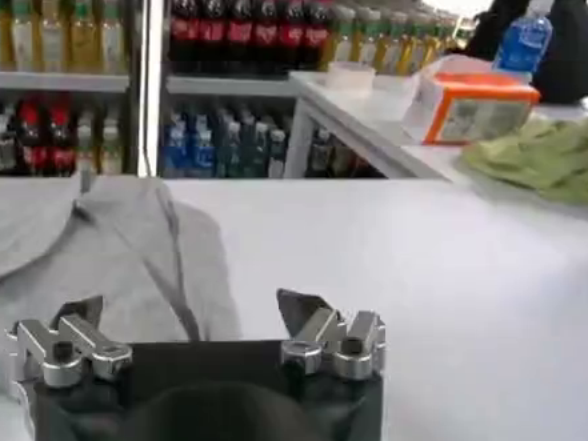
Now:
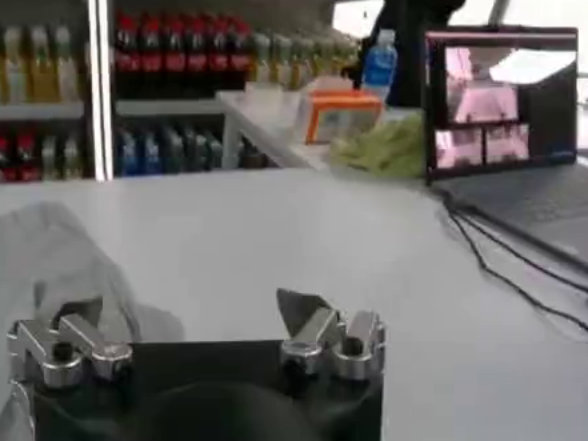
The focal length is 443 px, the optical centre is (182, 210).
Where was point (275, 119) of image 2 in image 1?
[372, 108]
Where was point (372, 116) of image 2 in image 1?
[522, 113]
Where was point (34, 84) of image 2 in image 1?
[72, 49]
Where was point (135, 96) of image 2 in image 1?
[189, 71]
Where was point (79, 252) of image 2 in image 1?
[130, 312]
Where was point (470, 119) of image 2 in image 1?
out of view
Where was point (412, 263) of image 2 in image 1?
out of view
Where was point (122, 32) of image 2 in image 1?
out of view
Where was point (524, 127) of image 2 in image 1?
out of view
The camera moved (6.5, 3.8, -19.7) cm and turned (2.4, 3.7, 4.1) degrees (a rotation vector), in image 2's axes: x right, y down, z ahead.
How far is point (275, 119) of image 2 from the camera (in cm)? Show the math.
Same point in image 1: (372, 108)
Lens distortion: small
Corrected for the turn = (372, 108) rotated by (-2.4, -3.7, -4.1) degrees = (331, 118)
Shift in x = 331 − 275 = 56 px
Pixels from centre = 331 − 182 = 149 px
Depth = (focal length × move right − pixels from centre × move ahead) ÷ shift = (443 × 6.5 − 149 × (-19.7)) ÷ 56 = (2879.5 − (-2935.3)) ÷ 56 = 5814.8 ÷ 56 = 103.8 cm
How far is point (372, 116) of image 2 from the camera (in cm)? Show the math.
Same point in image 1: (522, 113)
Lens distortion: small
Corrected for the turn = (522, 113) rotated by (-2.4, -3.7, -4.1) degrees = (469, 114)
Shift in x = 469 − 372 = 97 px
Pixels from centre = 469 − 182 = 287 px
Depth = (focal length × move right − pixels from centre × move ahead) ÷ shift = (443 × 6.5 − 287 × (-19.7)) ÷ 97 = (2879.5 − (-5653.9)) ÷ 97 = 8533.4 ÷ 97 = 88.0 cm
